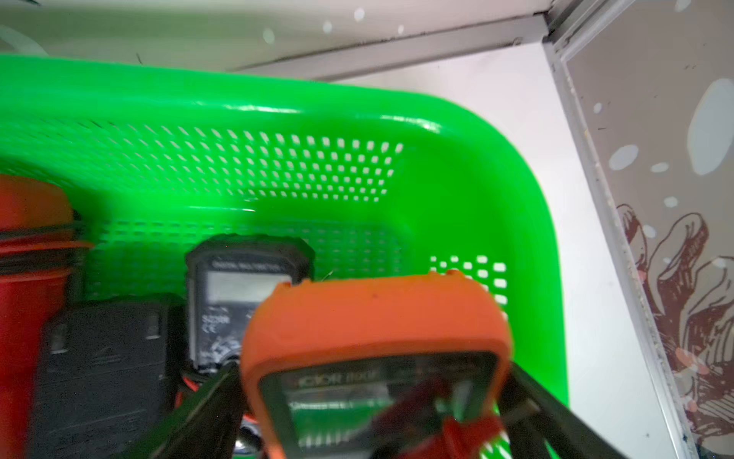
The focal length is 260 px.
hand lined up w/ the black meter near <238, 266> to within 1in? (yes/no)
No.
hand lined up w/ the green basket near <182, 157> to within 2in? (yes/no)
No.
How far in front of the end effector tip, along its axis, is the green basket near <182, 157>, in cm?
Around 7.6cm.
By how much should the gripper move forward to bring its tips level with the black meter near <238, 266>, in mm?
Around 47mm.
